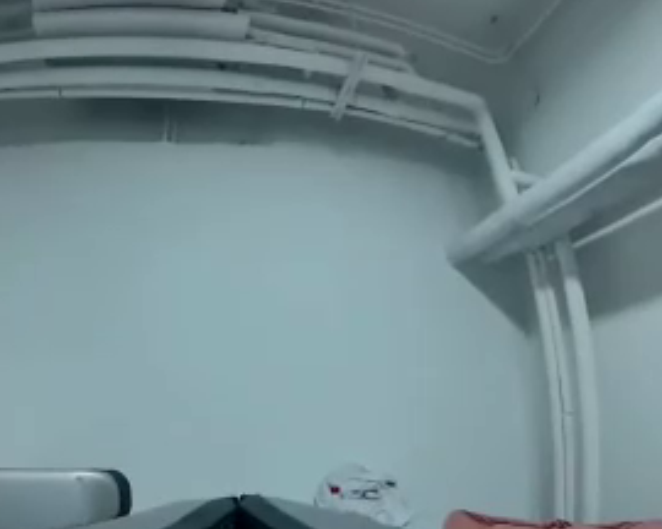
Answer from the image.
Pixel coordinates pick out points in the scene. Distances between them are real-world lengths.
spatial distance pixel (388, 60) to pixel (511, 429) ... 2.1 metres
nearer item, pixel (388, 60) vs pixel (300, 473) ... pixel (300, 473)
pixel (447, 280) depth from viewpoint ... 2.1 metres
